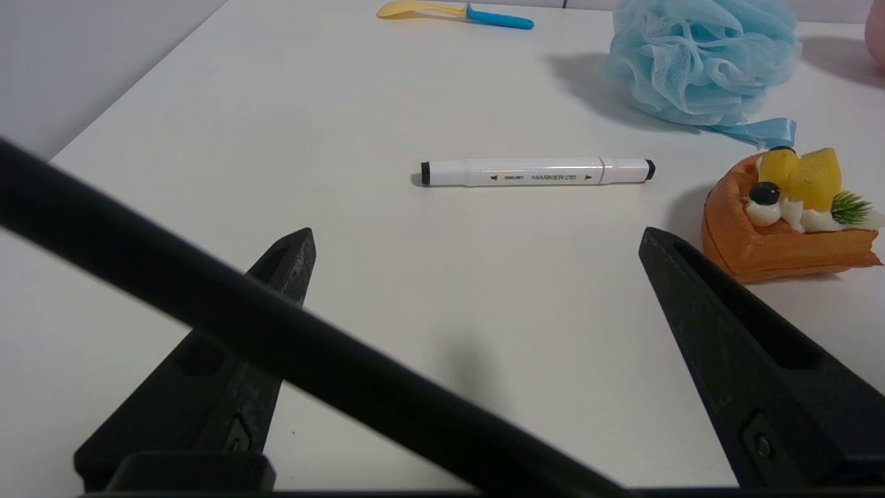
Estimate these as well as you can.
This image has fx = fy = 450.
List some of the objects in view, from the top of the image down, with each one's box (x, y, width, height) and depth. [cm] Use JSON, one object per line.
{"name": "blue mesh bath sponge", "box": [601, 0, 200, 126], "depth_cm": 30.6}
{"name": "toy cake slice", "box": [702, 155, 180, 128], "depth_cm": 21.3}
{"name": "white marker pen", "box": [421, 157, 234, 30], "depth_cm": 28.3}

